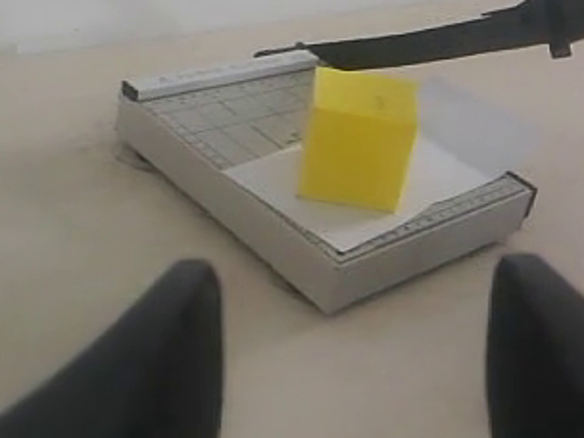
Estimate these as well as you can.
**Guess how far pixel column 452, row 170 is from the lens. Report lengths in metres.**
0.604 m or so.

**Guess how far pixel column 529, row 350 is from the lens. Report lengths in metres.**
0.103 m or so.

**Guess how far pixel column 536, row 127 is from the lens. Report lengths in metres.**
0.772 m or so.

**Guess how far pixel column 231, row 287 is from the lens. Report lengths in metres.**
0.530 m or so.

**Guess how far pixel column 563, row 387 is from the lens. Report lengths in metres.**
0.091 m or so.

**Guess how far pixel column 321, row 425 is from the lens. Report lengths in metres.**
0.456 m or so.

